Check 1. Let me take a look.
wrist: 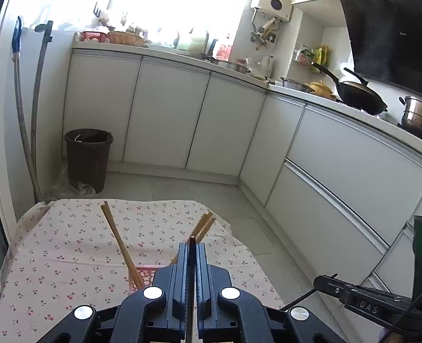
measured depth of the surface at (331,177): 85.8 centimetres
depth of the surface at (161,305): 6.9 centimetres
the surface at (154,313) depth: 6.6 centimetres
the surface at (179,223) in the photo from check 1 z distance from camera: 60.6 centimetres
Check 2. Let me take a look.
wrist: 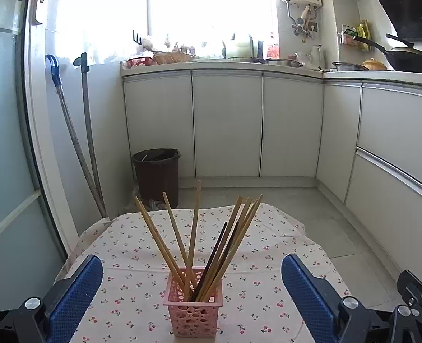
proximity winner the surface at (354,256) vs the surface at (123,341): the surface at (123,341)
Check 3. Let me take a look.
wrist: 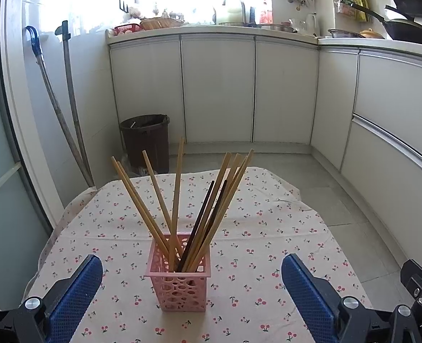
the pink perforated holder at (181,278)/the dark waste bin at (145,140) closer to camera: the pink perforated holder
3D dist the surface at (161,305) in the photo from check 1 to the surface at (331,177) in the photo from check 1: 95.7 centimetres
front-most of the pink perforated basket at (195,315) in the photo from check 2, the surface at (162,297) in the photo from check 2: the pink perforated basket at (195,315) in the photo from check 2
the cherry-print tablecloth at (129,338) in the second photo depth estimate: 26.1 centimetres
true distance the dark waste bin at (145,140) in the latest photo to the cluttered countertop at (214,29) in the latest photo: 70.0 centimetres
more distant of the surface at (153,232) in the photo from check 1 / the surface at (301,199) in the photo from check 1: the surface at (301,199) in the photo from check 1
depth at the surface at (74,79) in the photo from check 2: 65.0 centimetres
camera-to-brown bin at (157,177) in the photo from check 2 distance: 106.0 centimetres
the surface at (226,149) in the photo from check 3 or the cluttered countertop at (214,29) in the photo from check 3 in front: the cluttered countertop at (214,29) in the photo from check 3
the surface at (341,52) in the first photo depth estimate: 134.1 centimetres
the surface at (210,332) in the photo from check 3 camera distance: 24.8 centimetres
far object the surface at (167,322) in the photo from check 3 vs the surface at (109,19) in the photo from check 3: the surface at (109,19) in the photo from check 3
